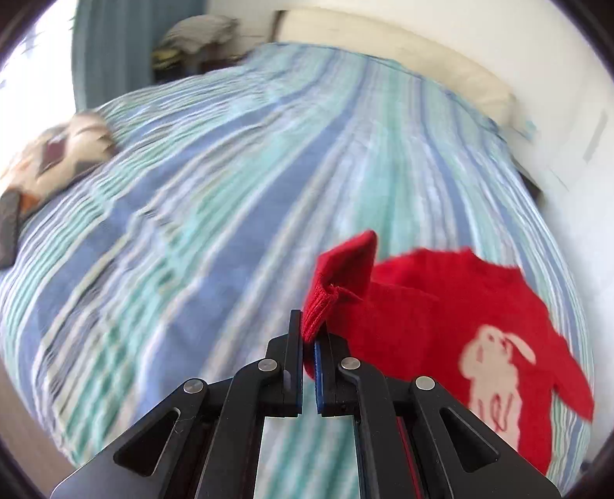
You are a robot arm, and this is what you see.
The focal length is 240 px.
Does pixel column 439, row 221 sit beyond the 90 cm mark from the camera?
No
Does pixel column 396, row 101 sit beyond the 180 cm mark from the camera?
No
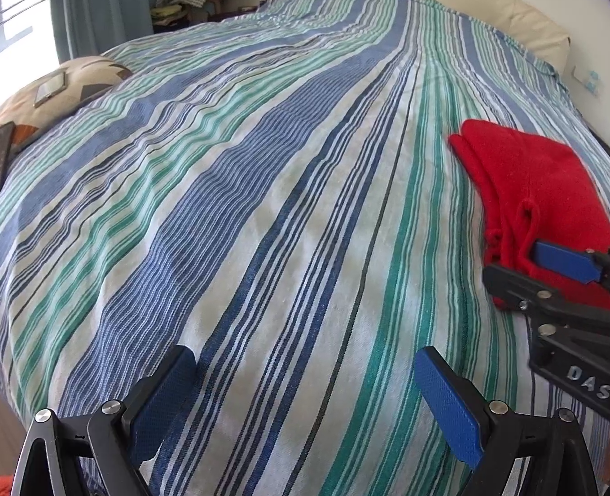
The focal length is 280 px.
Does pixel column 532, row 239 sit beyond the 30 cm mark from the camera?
No
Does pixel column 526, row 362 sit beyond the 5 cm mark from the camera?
Yes
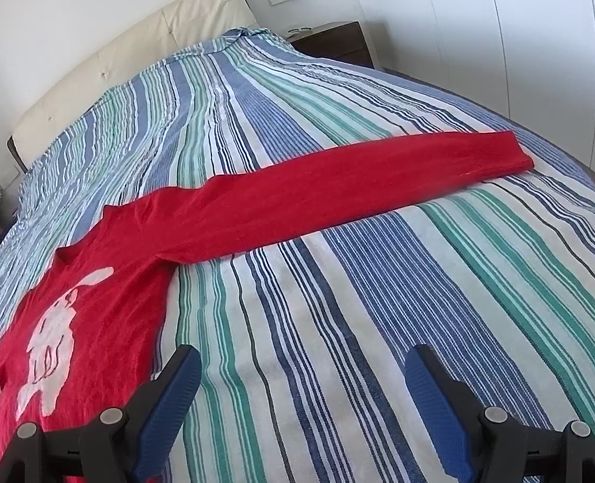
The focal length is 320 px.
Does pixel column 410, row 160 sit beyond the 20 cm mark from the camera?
Yes
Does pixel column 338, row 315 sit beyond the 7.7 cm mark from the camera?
Yes
